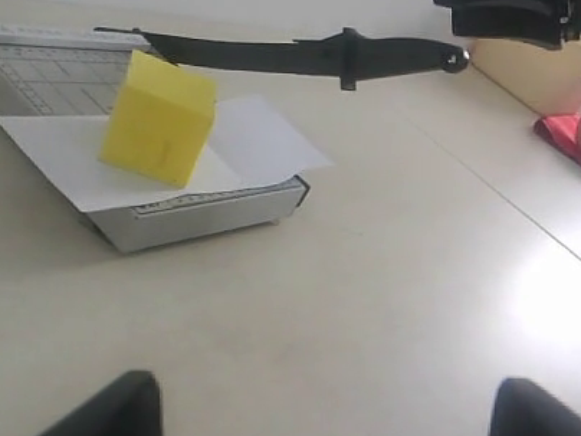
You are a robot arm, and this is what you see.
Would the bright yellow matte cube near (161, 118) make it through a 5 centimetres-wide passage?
nope
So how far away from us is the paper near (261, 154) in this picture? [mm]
Around 572 millimetres.
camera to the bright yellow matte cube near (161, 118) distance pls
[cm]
Looks like 45.5 centimetres.
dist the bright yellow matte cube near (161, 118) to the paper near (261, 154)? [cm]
Approximately 12.9 centimetres.
